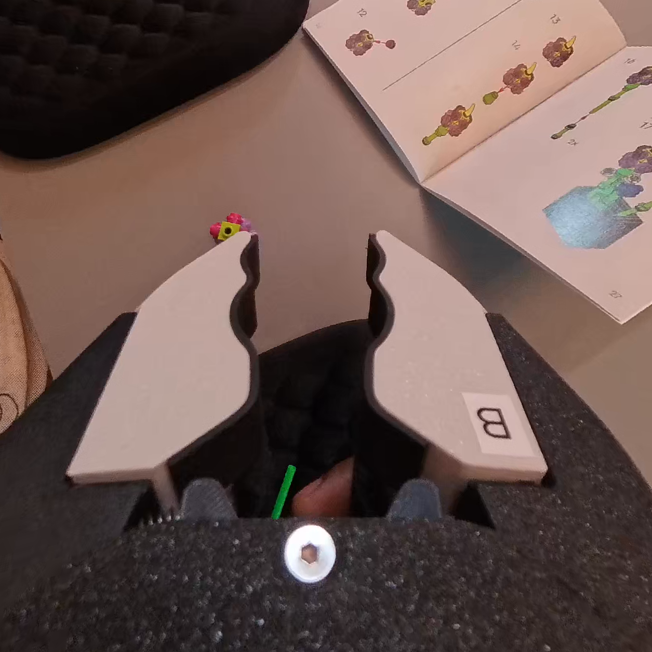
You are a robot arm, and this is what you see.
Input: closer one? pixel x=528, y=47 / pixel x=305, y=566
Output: Pixel x=305, y=566 is the nearer one.
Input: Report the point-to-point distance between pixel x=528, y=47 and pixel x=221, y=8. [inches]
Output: ~5.6 inches
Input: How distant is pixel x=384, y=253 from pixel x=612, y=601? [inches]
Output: Roughly 3.1 inches in a straight line.
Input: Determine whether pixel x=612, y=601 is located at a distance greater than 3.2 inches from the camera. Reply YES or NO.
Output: NO
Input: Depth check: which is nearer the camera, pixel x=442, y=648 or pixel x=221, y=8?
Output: Pixel x=442, y=648 sits closer.
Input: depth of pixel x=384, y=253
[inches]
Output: I'd estimate 4.5 inches.
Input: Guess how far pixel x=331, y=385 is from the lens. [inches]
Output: Approximately 6.8 inches.
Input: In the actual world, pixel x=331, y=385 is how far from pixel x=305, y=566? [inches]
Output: 4.5 inches or so.
